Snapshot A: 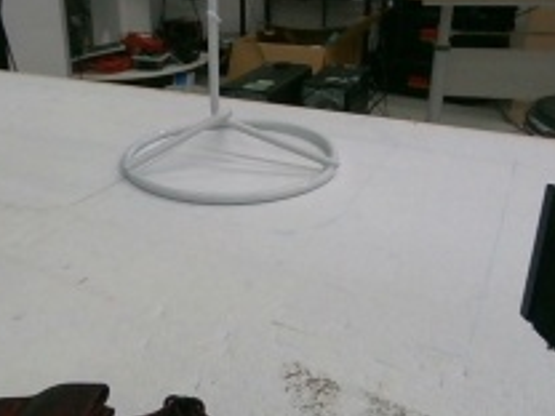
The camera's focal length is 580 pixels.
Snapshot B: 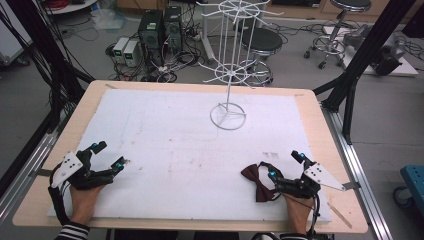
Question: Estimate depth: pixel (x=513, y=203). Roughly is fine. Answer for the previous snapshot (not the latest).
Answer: 33 cm.

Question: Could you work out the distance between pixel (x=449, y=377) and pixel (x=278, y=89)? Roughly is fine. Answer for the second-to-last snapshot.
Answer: 156 cm.

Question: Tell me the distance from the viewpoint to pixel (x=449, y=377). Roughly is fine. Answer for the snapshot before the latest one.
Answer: 20 cm.

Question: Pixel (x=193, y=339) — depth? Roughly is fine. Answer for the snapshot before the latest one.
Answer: 21 cm.

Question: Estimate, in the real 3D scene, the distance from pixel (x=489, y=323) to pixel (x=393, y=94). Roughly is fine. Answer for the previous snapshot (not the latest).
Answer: 284 cm.

